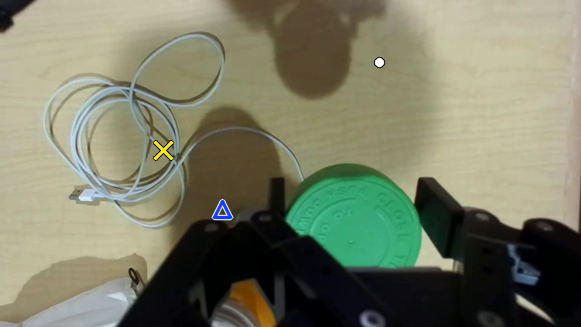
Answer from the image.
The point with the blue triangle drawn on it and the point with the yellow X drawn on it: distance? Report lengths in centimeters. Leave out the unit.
8.7

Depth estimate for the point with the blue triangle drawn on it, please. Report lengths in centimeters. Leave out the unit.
35.5

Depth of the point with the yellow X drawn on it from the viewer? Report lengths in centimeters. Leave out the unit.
34.8

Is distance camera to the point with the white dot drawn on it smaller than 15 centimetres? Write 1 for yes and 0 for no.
0

